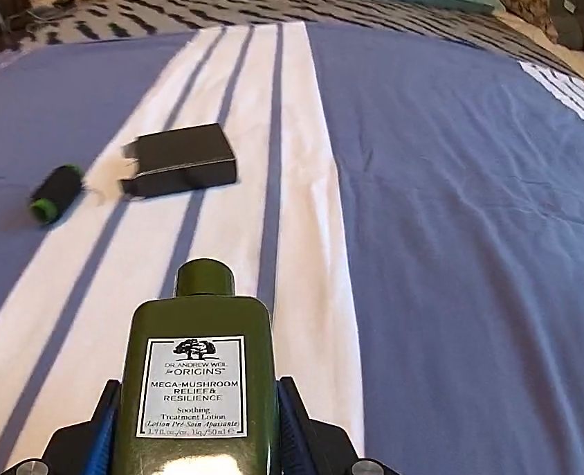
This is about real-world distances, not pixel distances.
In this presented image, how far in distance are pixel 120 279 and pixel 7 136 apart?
0.985 feet

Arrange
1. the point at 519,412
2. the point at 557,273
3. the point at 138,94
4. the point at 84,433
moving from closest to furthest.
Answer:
the point at 84,433
the point at 519,412
the point at 557,273
the point at 138,94

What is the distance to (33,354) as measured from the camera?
7.14 inches

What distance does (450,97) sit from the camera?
48.7cm

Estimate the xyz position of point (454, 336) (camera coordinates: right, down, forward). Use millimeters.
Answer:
(84, 46, 200)

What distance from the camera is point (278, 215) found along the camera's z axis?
0.901ft

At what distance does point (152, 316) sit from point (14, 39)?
1.648 m

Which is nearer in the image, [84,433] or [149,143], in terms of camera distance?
[84,433]

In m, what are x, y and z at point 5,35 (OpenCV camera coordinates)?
(-1.089, -0.879, 1.313)

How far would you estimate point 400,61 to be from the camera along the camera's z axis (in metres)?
0.590

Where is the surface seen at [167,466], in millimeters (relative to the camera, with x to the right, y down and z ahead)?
(-26, 50, 81)

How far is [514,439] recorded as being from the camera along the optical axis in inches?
6.15

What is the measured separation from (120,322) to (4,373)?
0.222 feet

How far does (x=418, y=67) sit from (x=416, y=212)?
383mm

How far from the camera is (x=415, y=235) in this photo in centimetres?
26.3

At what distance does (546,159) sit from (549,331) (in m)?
0.271

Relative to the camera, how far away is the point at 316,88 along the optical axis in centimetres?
46.5

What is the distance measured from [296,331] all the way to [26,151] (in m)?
0.331

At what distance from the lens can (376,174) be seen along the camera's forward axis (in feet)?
1.050

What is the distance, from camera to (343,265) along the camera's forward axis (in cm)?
23.9

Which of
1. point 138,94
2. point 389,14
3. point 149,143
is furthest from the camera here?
point 389,14

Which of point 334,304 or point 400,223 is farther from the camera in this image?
point 400,223

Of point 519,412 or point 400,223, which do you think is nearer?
point 519,412
